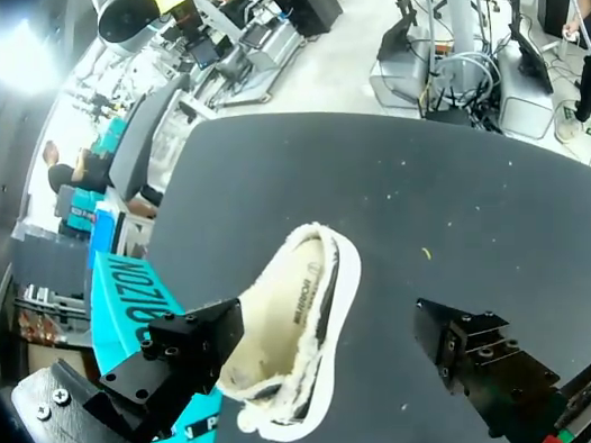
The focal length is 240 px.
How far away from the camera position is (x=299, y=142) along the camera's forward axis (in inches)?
13.07

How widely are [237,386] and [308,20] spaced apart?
2266mm

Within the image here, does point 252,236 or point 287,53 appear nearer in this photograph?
point 252,236

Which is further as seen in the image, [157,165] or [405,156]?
[157,165]

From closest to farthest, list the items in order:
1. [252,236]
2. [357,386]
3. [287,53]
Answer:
[357,386]
[252,236]
[287,53]

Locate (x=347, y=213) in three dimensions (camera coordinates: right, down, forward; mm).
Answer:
(59, -9, 262)

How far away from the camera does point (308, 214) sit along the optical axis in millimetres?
291

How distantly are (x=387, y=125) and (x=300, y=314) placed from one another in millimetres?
244

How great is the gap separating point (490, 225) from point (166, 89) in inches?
58.57

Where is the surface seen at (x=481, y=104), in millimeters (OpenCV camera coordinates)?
(760, -507, 676)

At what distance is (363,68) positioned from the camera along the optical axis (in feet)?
4.093

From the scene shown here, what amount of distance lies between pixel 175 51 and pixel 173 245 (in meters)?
3.585

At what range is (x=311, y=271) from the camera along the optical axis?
243 millimetres

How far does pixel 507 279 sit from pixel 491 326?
160mm

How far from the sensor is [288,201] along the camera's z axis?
0.314 meters

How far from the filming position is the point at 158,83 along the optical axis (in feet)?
11.051

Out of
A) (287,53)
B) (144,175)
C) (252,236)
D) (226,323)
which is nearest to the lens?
(226,323)

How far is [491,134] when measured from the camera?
0.183m

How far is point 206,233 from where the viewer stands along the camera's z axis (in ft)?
1.323

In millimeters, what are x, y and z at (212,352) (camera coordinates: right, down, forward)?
(-32, 47, 74)

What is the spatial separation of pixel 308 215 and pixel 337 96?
126.4cm

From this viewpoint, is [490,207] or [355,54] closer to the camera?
[490,207]

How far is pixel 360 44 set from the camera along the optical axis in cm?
133.2
